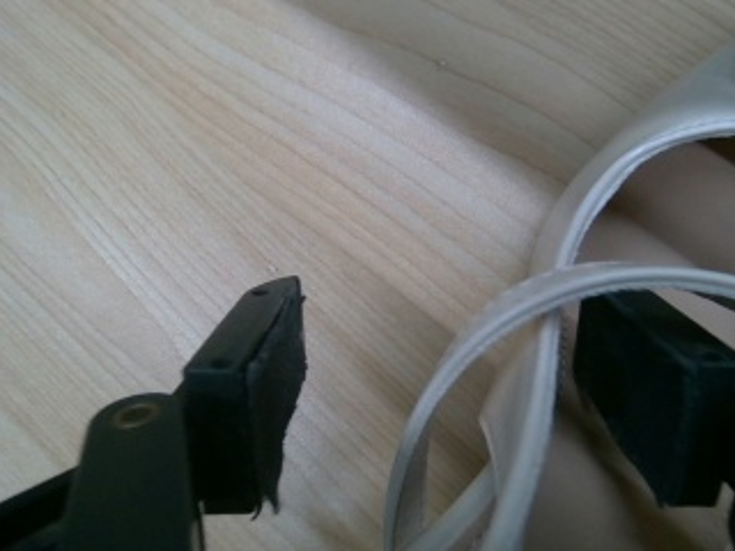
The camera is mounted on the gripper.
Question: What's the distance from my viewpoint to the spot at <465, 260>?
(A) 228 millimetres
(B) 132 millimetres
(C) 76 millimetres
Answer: (B) 132 millimetres

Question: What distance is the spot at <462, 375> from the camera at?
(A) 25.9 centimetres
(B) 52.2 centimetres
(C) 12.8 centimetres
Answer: (C) 12.8 centimetres

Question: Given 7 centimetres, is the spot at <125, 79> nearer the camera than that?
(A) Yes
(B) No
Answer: (B) No

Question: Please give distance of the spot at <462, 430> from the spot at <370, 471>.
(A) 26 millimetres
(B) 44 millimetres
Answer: (A) 26 millimetres

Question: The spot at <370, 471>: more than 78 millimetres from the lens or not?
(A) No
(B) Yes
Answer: (B) Yes

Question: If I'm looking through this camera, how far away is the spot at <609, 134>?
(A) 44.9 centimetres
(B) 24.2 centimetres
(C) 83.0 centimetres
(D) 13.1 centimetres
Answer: (D) 13.1 centimetres

